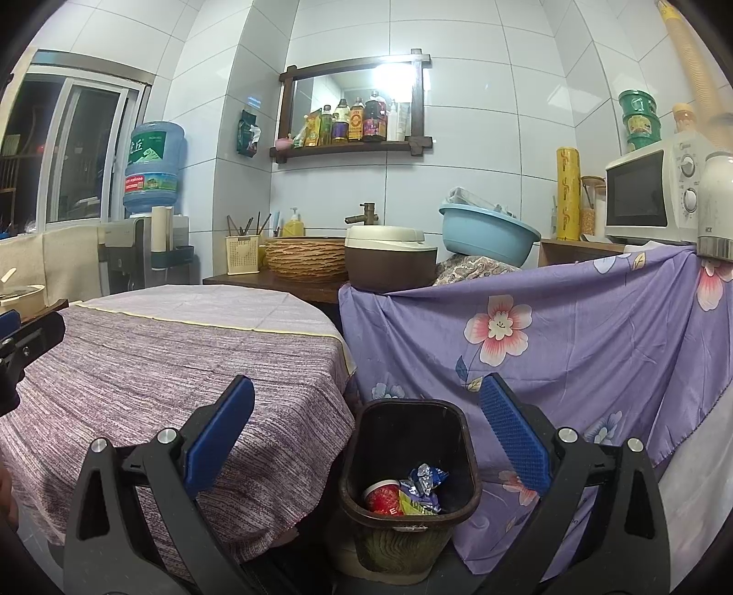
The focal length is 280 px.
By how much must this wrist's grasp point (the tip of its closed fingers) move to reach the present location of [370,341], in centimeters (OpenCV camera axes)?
(0.9, 8.7, 64.0)

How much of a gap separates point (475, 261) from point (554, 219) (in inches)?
22.93

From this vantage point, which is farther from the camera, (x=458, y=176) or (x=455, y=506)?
(x=458, y=176)

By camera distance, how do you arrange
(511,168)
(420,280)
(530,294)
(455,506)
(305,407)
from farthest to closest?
1. (511,168)
2. (420,280)
3. (530,294)
4. (455,506)
5. (305,407)

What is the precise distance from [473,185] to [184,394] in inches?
46.85

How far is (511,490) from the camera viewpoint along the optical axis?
1.647ft

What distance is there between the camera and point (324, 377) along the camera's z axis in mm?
347

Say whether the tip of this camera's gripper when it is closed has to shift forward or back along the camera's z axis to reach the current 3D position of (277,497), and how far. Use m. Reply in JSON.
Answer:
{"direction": "forward", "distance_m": 0.111}

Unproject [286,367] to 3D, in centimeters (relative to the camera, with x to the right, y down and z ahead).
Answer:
(-10.8, 9.6, 36.0)

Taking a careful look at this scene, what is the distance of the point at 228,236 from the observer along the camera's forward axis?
1.063 meters

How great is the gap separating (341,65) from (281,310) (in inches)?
49.23

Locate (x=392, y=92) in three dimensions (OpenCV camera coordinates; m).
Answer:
(0.120, -0.950, 1.064)

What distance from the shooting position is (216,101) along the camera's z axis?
2.798ft

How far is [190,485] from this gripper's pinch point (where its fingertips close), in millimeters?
92

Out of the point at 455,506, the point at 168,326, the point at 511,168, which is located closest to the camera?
the point at 455,506

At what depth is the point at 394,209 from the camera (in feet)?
3.855

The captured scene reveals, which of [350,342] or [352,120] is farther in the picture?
[352,120]

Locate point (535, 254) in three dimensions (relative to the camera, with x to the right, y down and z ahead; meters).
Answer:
(0.744, -0.186, 1.081)

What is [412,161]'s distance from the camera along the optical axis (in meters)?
1.108

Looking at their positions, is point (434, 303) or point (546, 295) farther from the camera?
point (434, 303)

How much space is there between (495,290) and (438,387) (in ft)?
0.905

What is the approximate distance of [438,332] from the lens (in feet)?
2.175

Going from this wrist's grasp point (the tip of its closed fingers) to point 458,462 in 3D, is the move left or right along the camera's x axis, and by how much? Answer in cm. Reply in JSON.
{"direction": "right", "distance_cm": 16.4}

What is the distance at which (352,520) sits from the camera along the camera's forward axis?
1.046ft

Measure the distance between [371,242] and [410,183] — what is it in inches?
21.69

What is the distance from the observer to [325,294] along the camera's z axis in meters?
0.810

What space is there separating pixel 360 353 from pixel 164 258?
2.550 feet
